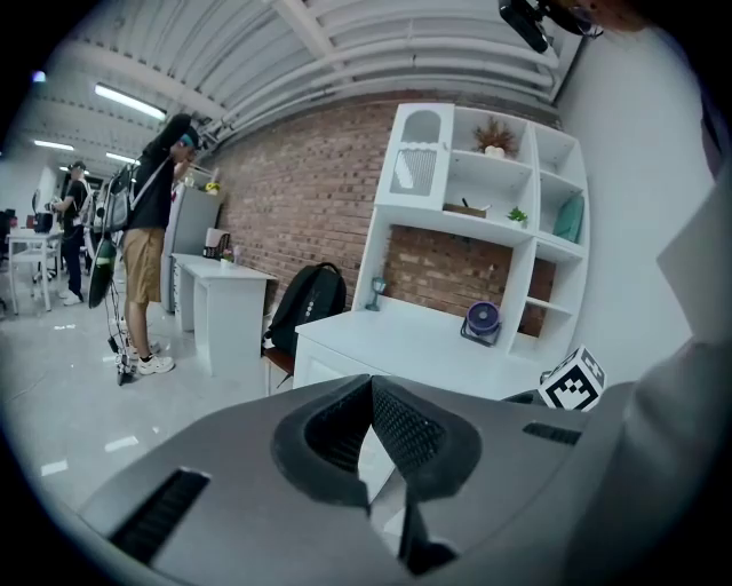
**Question:** Depth reading at point column 331, row 279? A rough figure will do. Don't use digits.
**Answer:** eighty-five centimetres

**Question:** How far from the camera would you say point column 398, row 147 is? A rough figure will do. Don't use digits.
**Answer:** sixty-eight centimetres

**Question:** I'm trying to tell which is farther from the camera, point column 383, row 148 or point column 458, row 147.
**Answer:** point column 383, row 148

**Question:** How much distance separates the camera from point column 312, row 153? A rough figure will do. Don't use digits.
**Answer:** one hundred twenty-two centimetres

